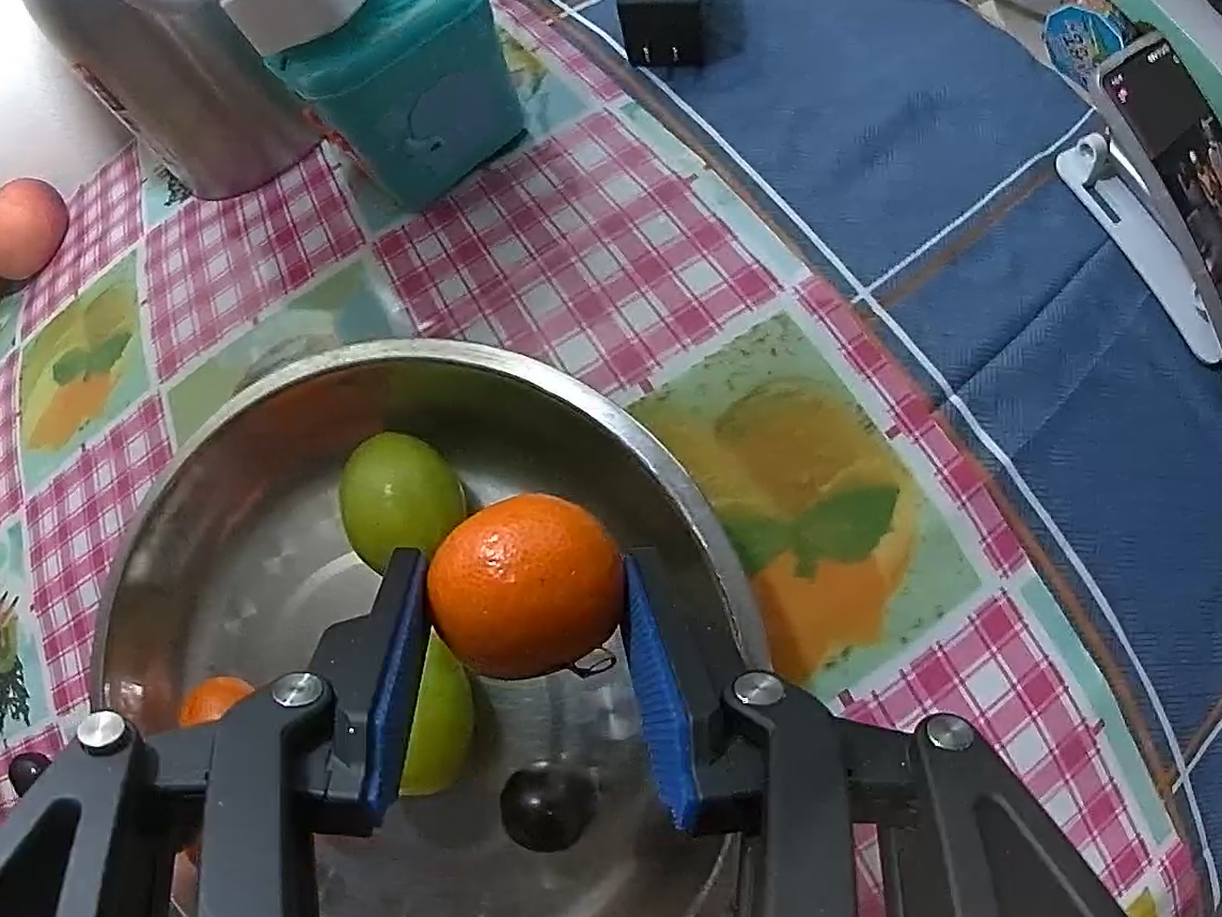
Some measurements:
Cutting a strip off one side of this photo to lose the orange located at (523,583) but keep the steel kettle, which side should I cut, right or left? Right
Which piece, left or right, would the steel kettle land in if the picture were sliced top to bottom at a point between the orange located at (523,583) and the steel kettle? Left
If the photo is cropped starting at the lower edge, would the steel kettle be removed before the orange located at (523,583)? No
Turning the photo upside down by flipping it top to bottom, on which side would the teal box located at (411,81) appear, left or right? Left
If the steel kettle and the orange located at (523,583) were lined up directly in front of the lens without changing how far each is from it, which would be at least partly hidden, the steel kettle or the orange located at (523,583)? The steel kettle
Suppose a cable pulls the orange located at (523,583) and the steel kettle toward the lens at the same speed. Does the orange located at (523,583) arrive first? Yes
